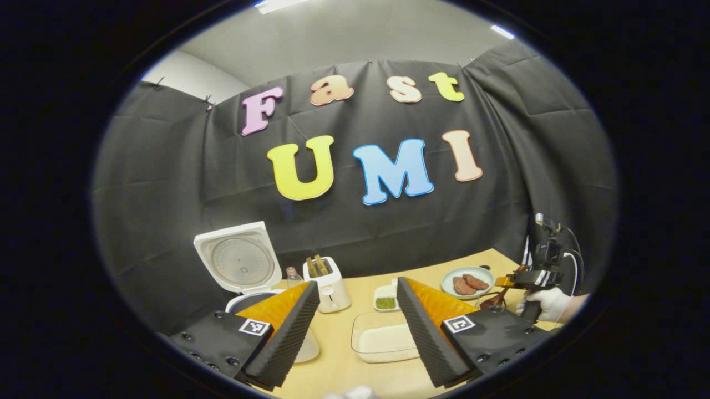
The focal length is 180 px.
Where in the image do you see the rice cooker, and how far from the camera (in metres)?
[239, 263], 0.461 metres

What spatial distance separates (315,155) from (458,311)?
905 mm

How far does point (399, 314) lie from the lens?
0.488 metres

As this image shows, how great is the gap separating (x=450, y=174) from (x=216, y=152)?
1.443 metres

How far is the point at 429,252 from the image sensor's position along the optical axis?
2.882ft

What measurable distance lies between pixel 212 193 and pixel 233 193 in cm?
19.4

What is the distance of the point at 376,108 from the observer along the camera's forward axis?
0.852 m

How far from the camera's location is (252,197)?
2.870ft

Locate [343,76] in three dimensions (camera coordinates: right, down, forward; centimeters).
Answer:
(-7.2, -89.7, 84.9)

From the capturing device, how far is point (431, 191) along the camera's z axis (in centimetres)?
85.7

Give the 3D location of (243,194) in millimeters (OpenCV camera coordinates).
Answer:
(-642, -48, 871)

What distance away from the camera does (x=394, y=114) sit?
0.852m

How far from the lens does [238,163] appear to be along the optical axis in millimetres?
871

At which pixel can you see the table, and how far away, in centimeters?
(366, 293), 66.9 centimeters

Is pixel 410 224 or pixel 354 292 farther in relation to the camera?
pixel 410 224

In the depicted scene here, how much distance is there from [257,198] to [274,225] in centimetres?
19.9

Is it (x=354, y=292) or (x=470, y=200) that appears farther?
(x=470, y=200)

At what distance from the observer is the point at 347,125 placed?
0.867 m
